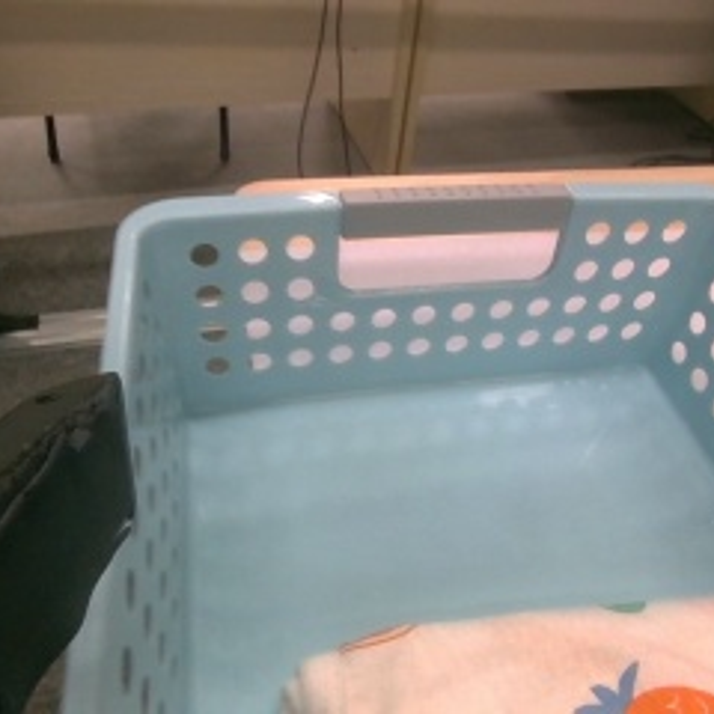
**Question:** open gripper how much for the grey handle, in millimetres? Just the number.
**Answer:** 15

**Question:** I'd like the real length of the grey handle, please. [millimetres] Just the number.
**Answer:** 78

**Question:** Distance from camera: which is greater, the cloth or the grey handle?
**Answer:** grey handle

